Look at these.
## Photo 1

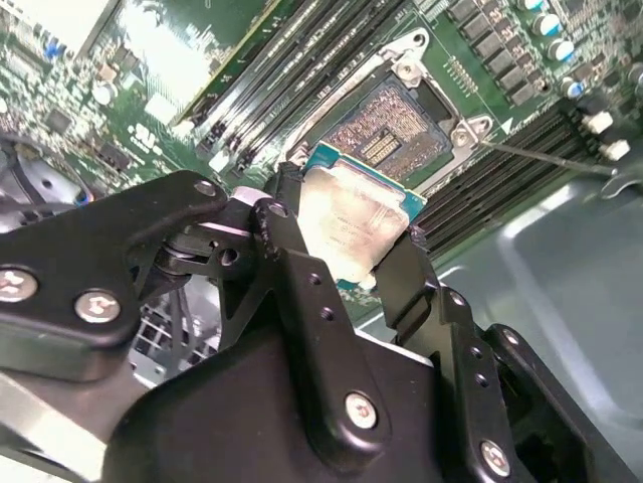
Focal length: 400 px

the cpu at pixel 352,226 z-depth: 5.7 inches
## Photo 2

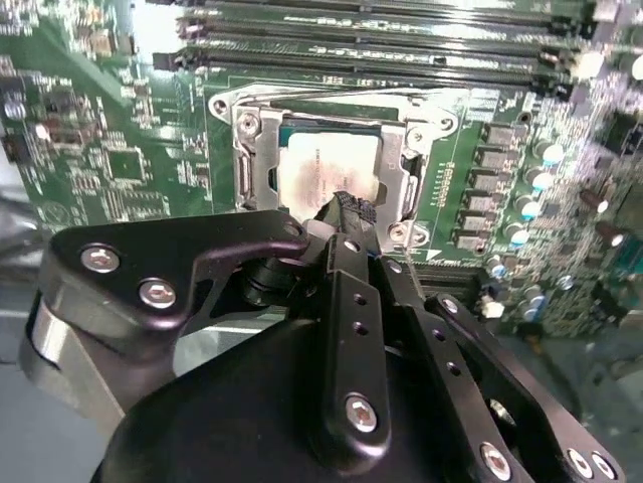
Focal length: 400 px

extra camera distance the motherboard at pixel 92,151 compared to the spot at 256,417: 4.5 inches
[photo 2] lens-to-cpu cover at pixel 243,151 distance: 6.7 inches
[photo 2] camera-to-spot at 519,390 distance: 3.7 inches
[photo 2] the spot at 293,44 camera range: 5.9 inches
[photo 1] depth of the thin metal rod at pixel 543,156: 8.4 inches
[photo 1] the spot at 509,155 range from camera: 8.5 inches
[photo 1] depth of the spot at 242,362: 2.7 inches
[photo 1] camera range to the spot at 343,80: 7.7 inches
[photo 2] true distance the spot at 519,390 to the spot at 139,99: 6.7 inches
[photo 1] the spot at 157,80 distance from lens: 7.8 inches
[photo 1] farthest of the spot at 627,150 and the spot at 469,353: The spot at 627,150
